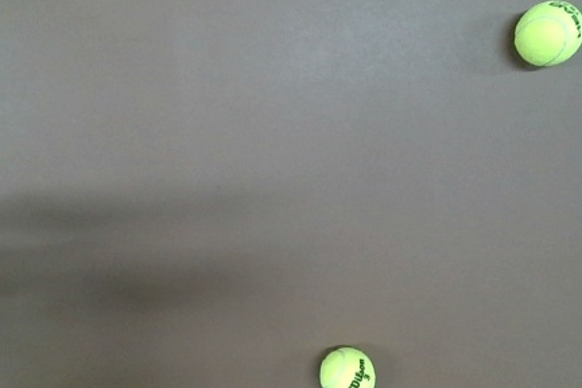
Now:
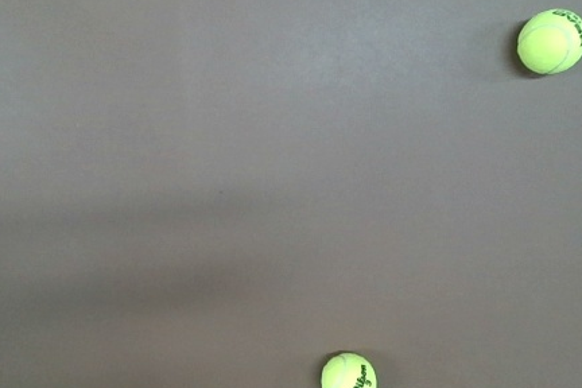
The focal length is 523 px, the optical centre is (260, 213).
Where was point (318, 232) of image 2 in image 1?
[316, 226]
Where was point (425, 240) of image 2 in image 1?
[422, 234]
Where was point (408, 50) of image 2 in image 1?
[405, 43]
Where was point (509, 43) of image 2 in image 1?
[506, 35]
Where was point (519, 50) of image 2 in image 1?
[516, 42]
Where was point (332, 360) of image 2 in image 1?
[330, 354]
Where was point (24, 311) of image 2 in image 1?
[23, 309]
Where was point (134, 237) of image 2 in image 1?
[131, 233]
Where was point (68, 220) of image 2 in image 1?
[65, 216]
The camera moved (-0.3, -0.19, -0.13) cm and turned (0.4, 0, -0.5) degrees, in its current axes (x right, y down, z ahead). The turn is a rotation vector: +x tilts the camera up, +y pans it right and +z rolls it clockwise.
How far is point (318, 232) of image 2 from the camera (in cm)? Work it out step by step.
Match in image 1: (316, 226)
Lens distortion: small
Corrected for the turn = (316, 226) rotated by (-0.4, 0, 0.5) degrees = (316, 230)
Disparity in x = 316 − 318 = -2 px, too small to triangulate
Depth ≈ 64.3 cm
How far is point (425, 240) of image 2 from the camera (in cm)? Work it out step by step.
Match in image 1: (422, 234)
Lens distortion: small
Corrected for the turn = (422, 234) rotated by (-0.4, 0, 0.5) degrees = (422, 239)
Disparity in x = 422 − 425 = -3 px, too small to triangulate
Depth ≈ 64.1 cm
